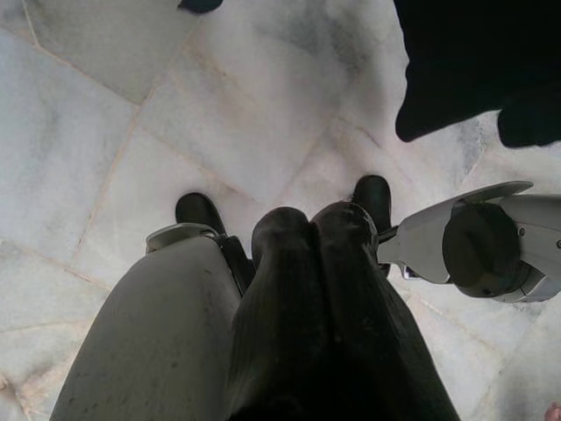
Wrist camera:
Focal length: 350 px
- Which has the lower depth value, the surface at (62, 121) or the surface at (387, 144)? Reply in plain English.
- The surface at (62, 121) is closest.
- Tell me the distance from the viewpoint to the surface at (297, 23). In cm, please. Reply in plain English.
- It's roughly 59.0 cm from the lens.
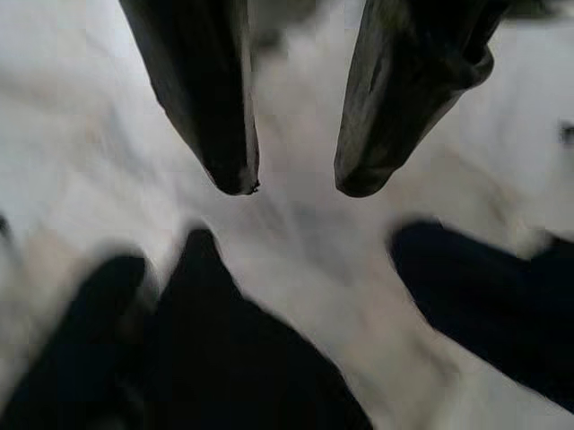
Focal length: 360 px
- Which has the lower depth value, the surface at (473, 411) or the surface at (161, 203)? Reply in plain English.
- The surface at (161, 203) is closest.
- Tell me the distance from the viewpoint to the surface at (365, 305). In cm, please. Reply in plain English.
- It's roughly 78.3 cm from the lens.
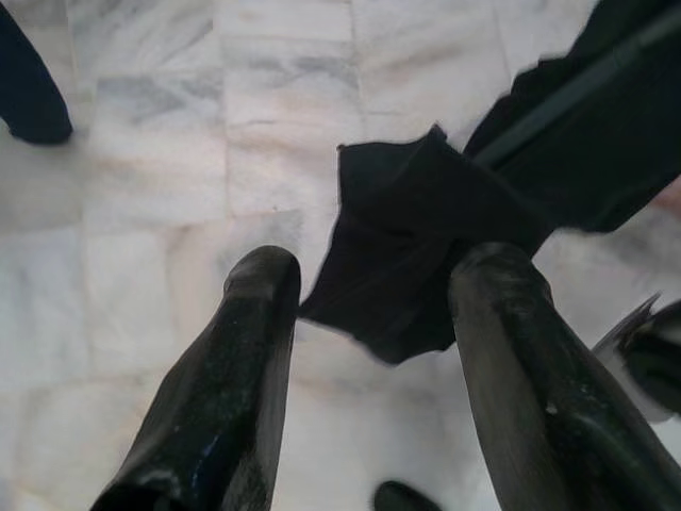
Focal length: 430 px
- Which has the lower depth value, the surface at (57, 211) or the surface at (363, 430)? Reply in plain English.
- The surface at (363, 430) is closest.
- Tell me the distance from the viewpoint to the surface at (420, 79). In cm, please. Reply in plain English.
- It's roughly 90.3 cm from the lens.
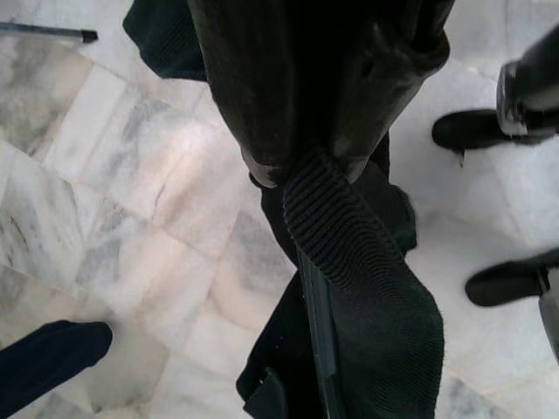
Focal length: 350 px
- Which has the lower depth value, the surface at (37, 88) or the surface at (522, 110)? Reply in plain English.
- The surface at (522, 110) is closest.
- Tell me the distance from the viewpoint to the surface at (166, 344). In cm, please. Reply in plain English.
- It's roughly 88.6 cm from the lens.
